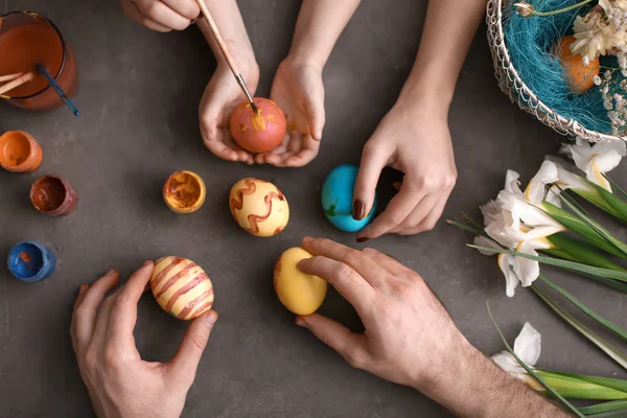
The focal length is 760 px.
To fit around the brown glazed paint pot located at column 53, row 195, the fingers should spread 32 millimetres.
